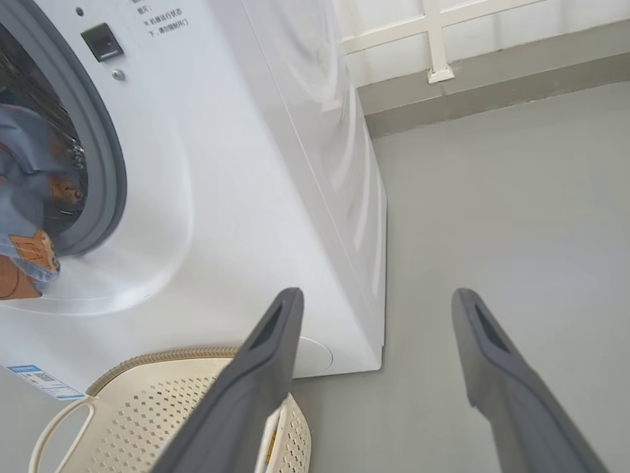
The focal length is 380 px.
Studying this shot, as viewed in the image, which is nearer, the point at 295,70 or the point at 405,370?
the point at 295,70

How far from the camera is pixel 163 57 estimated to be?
266 mm

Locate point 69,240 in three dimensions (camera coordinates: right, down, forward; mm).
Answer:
(-258, 4, 431)

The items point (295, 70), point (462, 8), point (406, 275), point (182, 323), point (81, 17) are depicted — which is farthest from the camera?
point (462, 8)

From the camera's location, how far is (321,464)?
0.450 metres

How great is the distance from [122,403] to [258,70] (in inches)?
18.09

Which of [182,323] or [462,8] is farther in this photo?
[462,8]

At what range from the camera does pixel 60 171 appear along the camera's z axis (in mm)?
421

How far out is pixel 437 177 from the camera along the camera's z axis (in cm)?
80.5

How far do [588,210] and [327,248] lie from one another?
0.496 m

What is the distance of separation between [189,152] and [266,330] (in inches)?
10.07

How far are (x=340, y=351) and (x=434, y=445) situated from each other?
15.0 centimetres

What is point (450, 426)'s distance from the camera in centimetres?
42.1

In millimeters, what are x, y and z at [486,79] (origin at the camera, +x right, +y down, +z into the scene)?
(447, -411, 941)

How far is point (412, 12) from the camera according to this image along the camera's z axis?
98.2 cm

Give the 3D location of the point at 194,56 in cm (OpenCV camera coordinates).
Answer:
(-8.0, -12.0, 26.2)

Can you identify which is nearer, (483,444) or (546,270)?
(483,444)

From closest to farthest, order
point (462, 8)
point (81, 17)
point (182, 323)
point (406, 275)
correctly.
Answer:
point (81, 17) → point (182, 323) → point (406, 275) → point (462, 8)

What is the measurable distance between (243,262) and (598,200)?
593 mm

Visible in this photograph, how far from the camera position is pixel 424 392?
46.4cm

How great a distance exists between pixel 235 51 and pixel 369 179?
386 millimetres

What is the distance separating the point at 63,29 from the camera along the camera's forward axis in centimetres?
28.2

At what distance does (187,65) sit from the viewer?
26.7cm
